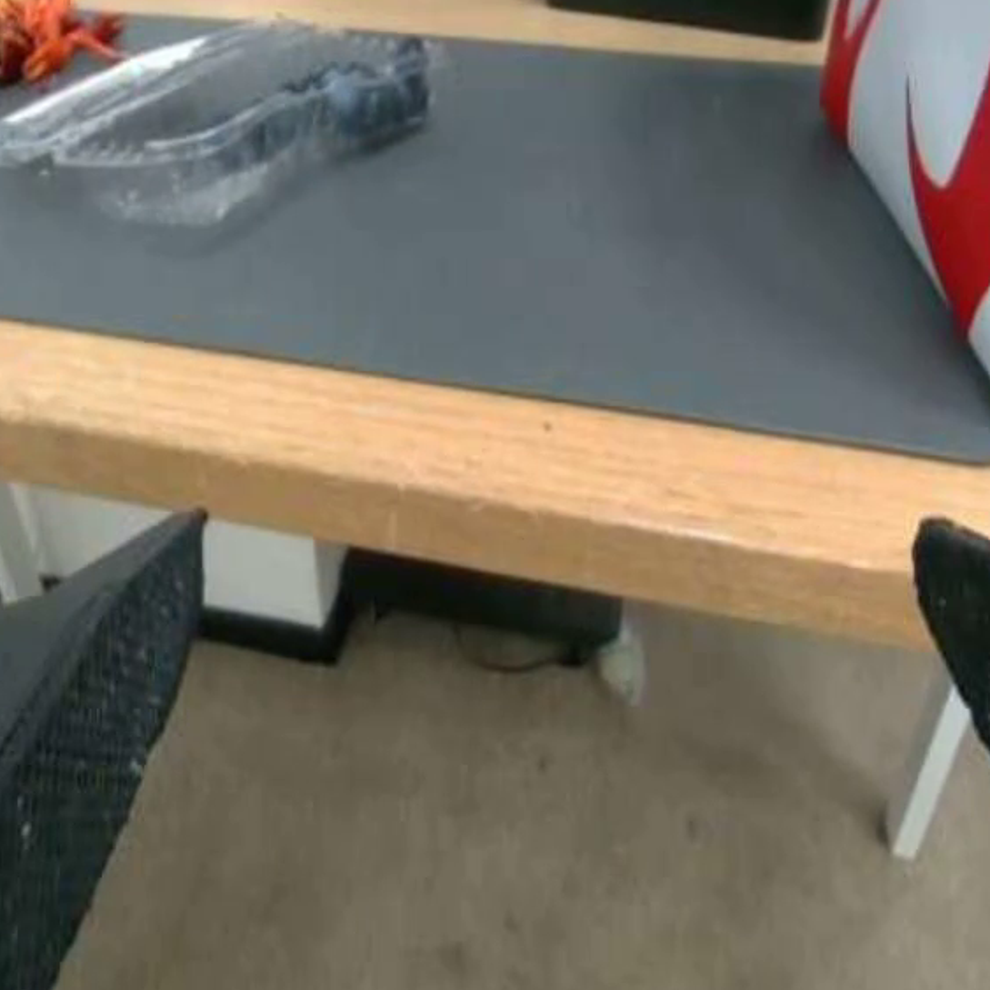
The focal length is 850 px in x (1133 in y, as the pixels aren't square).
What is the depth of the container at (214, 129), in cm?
44.0
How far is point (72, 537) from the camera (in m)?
1.28
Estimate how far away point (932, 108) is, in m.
0.34
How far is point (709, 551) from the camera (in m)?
0.25
